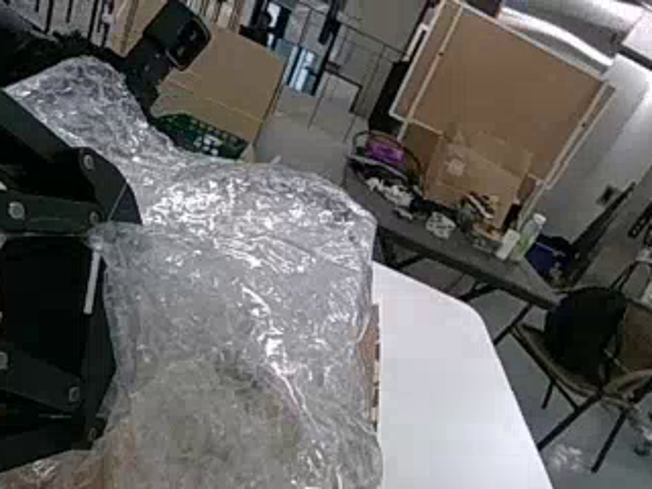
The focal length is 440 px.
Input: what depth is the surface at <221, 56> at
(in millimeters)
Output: 2927 mm
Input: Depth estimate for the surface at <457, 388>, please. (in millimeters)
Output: 589 mm
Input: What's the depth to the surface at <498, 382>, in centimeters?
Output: 63.7 cm
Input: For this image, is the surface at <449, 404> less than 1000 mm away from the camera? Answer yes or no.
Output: yes
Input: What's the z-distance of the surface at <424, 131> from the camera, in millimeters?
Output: 3319 mm
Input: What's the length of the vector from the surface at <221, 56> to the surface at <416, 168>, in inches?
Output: 61.9 in
